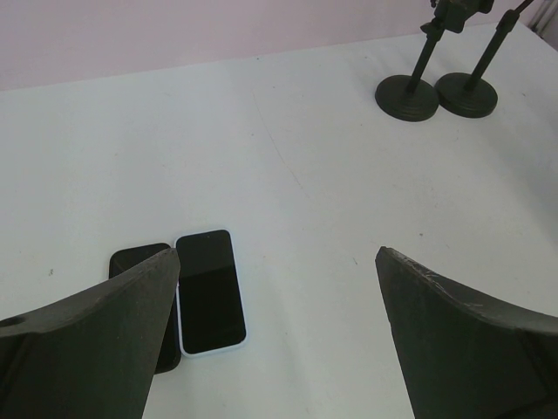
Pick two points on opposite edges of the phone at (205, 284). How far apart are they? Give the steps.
Physical span ≈ 14.5 cm
Opposite edges: (198, 234), (215, 351)
Apparent span = √((215 - 198)² + (351 - 234)²) = 118 px
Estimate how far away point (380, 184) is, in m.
0.509
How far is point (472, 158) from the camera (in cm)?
54.6
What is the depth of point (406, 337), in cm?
11.4
